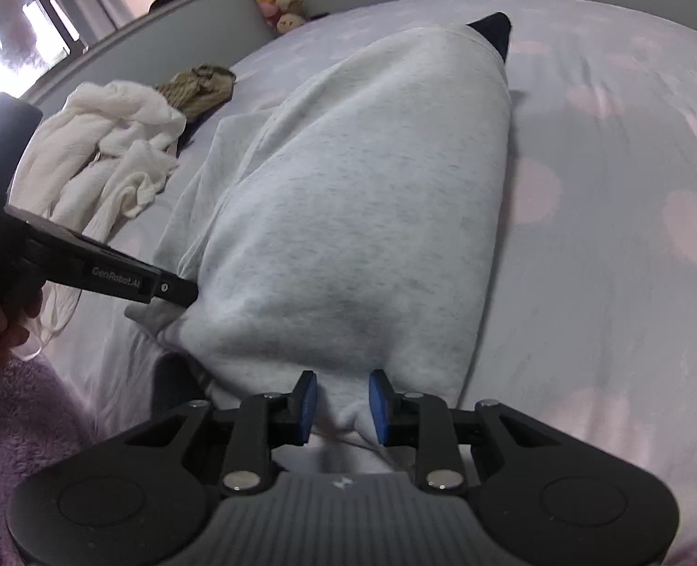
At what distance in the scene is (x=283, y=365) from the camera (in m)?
0.15

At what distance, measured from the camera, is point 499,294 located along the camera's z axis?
167 mm

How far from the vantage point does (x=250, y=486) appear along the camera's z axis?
0.05 meters

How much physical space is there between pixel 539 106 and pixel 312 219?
25.8 centimetres

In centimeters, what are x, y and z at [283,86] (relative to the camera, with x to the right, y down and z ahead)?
(-10.5, -32.1, 49.2)

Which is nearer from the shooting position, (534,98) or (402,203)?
(402,203)

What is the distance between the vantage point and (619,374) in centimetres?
11.8

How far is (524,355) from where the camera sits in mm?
143

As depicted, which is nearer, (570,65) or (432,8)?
(570,65)

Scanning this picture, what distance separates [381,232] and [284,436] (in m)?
0.10

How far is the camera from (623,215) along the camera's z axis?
0.17 meters

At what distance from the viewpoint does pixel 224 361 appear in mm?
156

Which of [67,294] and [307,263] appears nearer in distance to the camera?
[307,263]

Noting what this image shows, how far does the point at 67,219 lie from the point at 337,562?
0.52 meters

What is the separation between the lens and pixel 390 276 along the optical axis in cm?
14.6

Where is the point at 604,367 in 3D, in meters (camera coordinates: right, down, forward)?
(0.117, 0.037, 0.124)

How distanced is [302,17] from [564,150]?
6.426 feet
